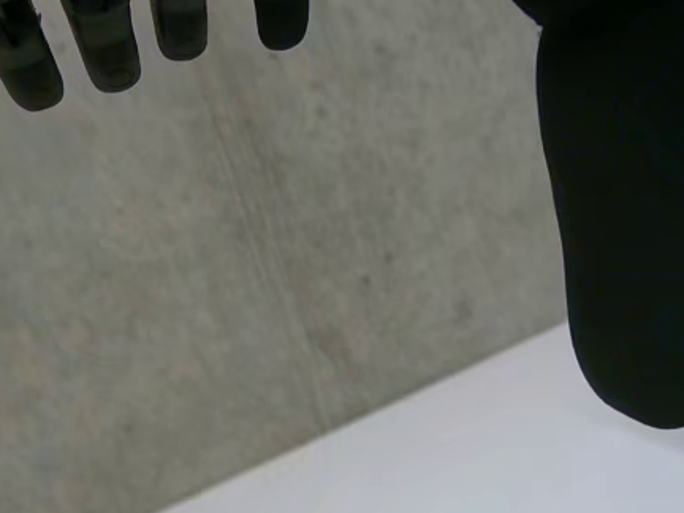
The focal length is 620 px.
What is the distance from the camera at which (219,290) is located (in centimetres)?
67.2

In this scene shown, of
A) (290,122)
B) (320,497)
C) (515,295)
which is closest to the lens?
(320,497)

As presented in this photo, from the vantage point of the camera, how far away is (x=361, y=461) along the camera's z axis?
637 millimetres

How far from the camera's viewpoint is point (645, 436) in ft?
1.738

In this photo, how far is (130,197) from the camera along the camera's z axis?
0.635 meters

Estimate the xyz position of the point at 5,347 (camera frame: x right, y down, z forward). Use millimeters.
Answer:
(-335, 91, 594)

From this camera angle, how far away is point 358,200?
73.0cm

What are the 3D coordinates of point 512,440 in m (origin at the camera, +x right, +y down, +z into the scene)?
(0.159, 0.174, 0.588)

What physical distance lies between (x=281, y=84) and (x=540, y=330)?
45.8cm

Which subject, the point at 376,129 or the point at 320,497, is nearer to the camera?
the point at 320,497

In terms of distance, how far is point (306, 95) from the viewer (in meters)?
0.703

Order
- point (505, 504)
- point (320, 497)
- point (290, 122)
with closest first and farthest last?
point (505, 504), point (320, 497), point (290, 122)

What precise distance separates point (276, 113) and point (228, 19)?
0.109 metres

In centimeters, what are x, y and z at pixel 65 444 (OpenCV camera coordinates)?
(-28.5, 19.4, 61.7)

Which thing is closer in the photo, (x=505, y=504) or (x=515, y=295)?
(x=505, y=504)

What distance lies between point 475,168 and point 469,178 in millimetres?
15

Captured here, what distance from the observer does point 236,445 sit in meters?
0.683

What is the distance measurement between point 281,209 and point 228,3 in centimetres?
22.7

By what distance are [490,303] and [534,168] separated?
0.603 feet

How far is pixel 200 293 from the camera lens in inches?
26.15

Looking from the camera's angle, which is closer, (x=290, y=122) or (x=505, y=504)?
(x=505, y=504)

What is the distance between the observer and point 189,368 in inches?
26.06

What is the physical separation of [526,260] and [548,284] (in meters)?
0.049
